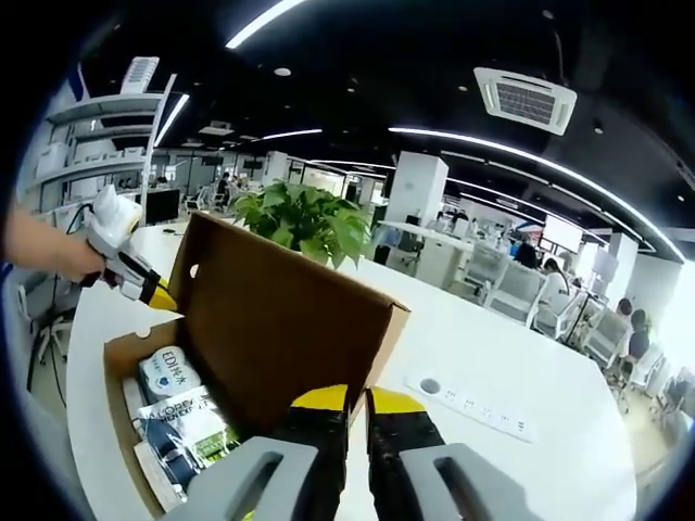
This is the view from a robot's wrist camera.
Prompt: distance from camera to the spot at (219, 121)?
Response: about 380 cm

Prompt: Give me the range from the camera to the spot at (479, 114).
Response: about 228 cm

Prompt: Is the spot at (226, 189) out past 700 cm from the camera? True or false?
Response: false

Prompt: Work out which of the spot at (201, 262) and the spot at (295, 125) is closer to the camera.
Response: the spot at (201, 262)

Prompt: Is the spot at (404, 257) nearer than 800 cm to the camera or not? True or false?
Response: true

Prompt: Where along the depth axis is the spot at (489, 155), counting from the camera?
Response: about 381 cm

